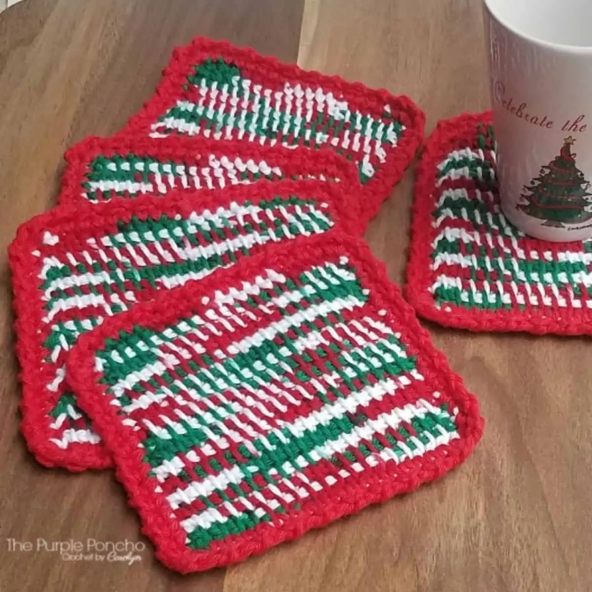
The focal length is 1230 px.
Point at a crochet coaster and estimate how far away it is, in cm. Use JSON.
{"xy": [272, 401], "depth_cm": 41.1}
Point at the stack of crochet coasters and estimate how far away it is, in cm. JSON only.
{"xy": [233, 313], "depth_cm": 43.2}
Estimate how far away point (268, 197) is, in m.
0.47
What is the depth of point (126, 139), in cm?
48.6
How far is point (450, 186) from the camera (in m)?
0.47
